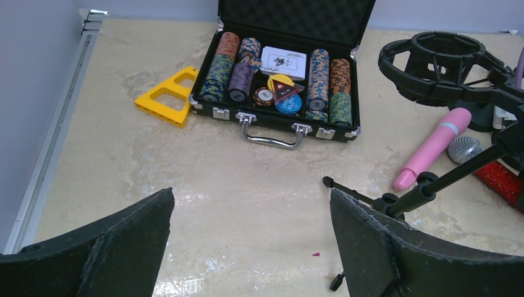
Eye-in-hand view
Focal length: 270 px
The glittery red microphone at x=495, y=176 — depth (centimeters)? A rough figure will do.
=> 46
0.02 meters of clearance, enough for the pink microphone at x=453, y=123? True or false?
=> False.
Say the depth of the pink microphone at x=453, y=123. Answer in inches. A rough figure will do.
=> 19
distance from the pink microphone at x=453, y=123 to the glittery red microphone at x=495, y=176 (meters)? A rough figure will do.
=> 0.11
